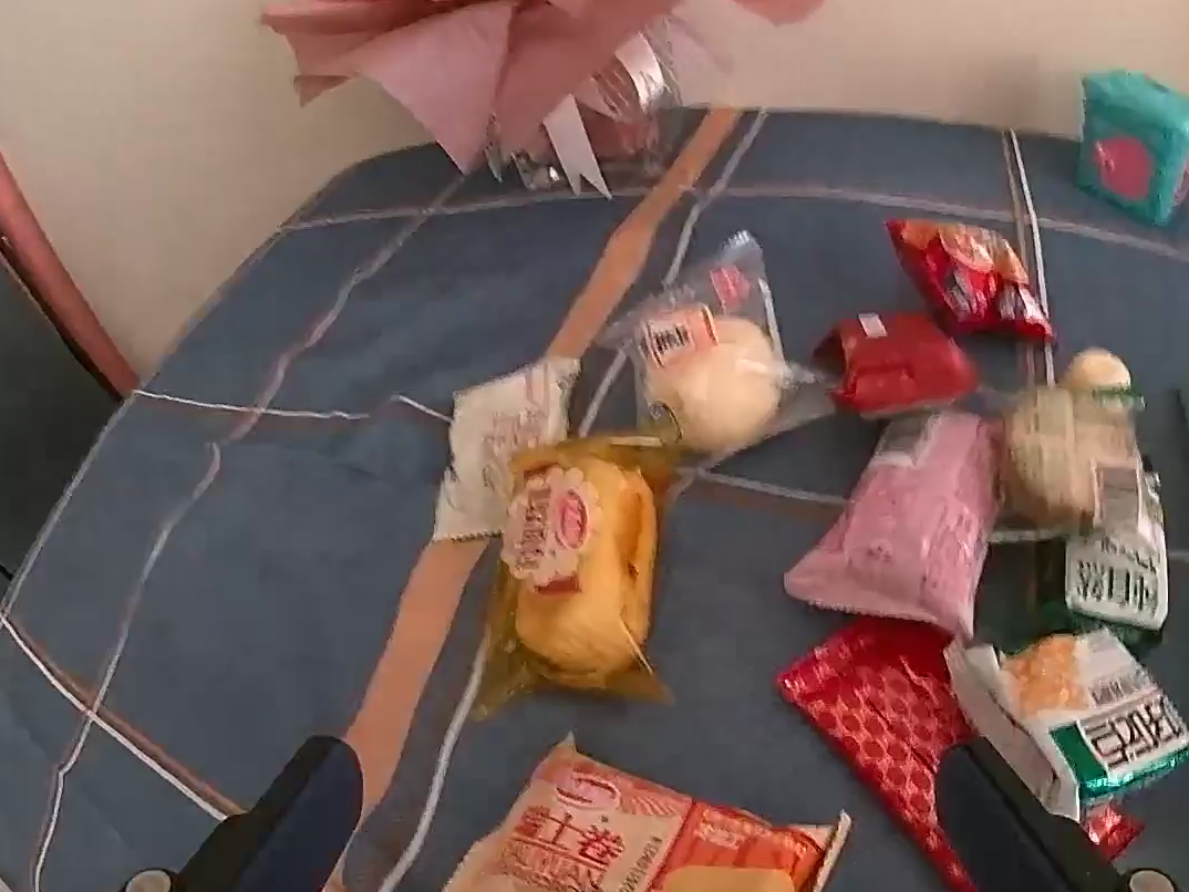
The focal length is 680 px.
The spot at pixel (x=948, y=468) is three centimetres above the table.
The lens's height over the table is twenty-one centimetres.
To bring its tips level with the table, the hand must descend eight centimetres.
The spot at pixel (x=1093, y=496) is four centimetres above the table.
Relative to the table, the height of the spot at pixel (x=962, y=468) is three centimetres.
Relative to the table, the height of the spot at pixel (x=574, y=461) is four centimetres.
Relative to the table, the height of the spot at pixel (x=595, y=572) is four centimetres.
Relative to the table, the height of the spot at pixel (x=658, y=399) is three centimetres.
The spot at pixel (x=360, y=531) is zero centimetres above the table.
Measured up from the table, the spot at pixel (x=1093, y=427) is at four centimetres.
